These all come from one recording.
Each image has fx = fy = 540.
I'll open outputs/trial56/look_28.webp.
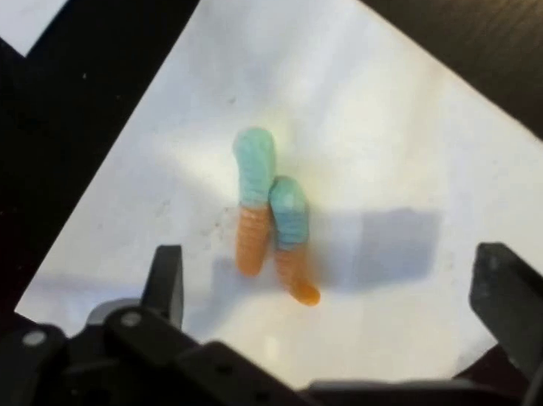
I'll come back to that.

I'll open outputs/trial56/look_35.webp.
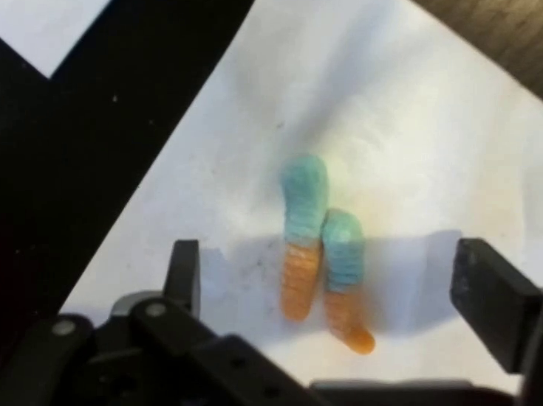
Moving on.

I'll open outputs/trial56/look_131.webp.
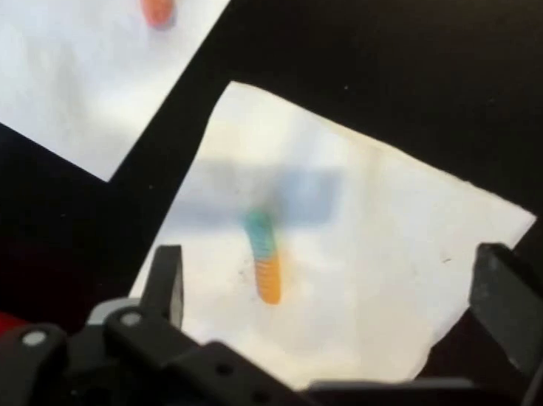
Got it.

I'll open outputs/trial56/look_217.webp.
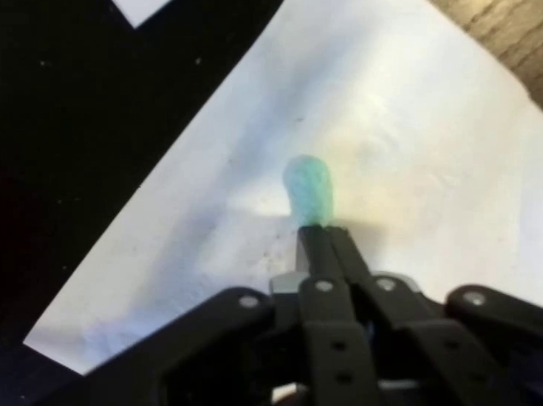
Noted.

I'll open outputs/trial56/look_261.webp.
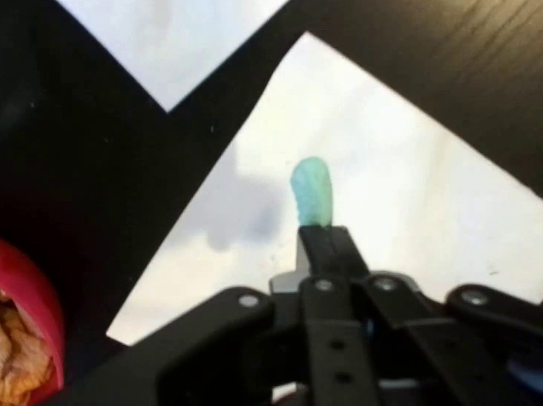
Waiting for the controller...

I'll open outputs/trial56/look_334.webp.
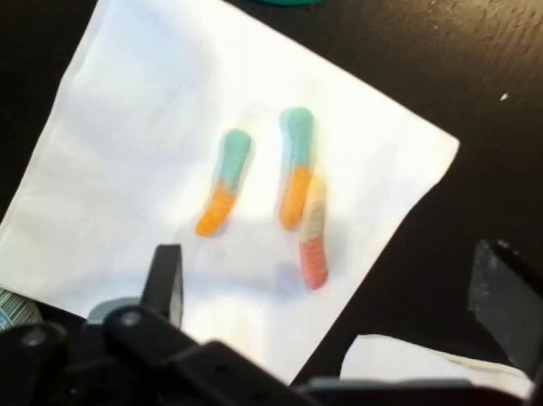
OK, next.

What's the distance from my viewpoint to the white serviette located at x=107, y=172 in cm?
24.8 centimeters
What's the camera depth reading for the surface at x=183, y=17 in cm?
22.9 centimeters
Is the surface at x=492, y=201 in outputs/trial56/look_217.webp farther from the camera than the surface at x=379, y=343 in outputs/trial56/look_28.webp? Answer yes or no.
no
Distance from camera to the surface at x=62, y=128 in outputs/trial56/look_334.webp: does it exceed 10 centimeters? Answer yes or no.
yes
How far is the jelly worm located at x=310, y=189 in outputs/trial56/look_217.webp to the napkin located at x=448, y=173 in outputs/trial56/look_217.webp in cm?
4.4 centimeters
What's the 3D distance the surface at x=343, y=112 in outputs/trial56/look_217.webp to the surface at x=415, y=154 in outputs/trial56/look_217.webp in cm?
2.7 centimeters
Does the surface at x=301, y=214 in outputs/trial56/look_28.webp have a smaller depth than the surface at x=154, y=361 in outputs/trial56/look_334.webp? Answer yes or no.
no
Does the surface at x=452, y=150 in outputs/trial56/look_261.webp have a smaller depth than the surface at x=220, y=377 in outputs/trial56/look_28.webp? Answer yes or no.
no
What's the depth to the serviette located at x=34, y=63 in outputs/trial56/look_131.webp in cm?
21.6 centimeters
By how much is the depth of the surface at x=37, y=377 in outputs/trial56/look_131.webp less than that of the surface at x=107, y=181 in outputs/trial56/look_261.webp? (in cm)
14.0 centimeters
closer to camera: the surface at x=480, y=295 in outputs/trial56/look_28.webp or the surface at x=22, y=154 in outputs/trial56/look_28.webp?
the surface at x=480, y=295 in outputs/trial56/look_28.webp
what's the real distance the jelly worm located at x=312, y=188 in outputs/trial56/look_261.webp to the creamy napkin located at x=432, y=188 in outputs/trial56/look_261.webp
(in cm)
9.4 centimeters
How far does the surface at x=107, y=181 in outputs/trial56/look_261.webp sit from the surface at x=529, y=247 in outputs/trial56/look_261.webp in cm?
19.5 centimeters
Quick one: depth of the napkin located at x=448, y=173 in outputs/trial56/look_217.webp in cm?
17.8 centimeters
